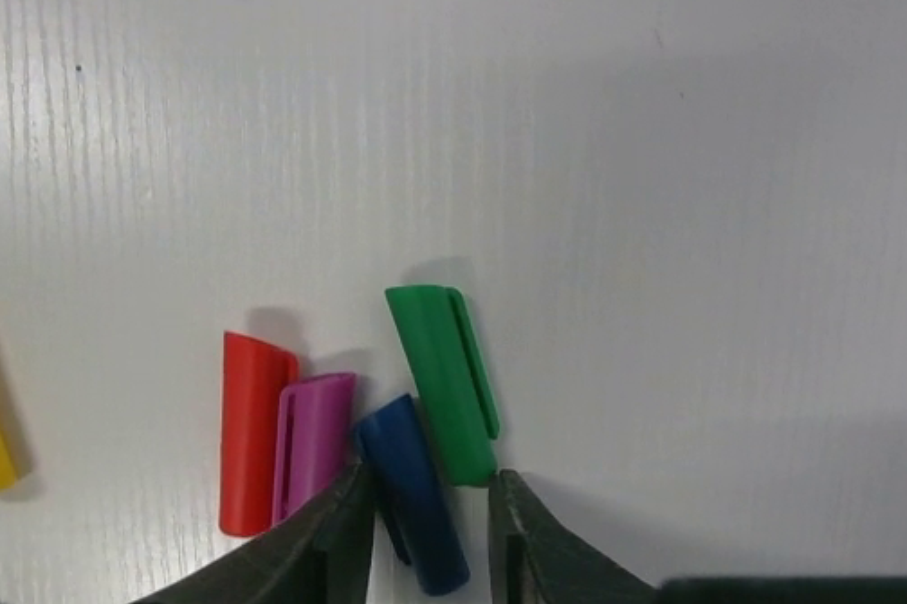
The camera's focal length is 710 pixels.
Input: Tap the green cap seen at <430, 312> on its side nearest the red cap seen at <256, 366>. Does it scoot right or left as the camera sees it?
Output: Right.
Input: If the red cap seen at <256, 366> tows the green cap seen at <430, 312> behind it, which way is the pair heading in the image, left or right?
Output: Left.
